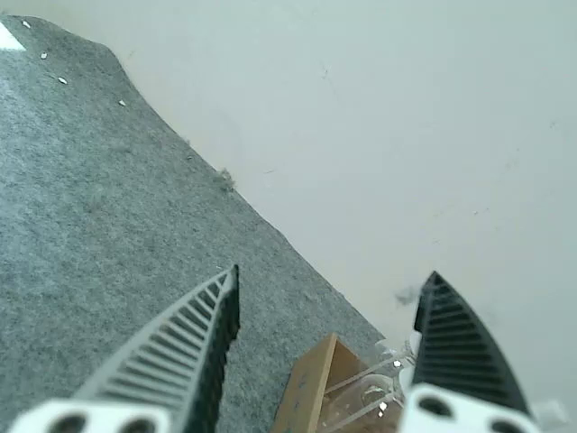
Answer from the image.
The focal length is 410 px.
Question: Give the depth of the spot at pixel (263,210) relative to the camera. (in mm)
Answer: 582

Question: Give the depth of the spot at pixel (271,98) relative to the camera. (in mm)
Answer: 525

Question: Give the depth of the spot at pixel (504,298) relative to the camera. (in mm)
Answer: 511

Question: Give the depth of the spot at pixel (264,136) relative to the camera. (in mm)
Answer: 547

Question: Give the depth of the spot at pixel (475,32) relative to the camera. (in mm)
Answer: 427

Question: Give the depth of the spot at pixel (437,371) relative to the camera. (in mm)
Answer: 86

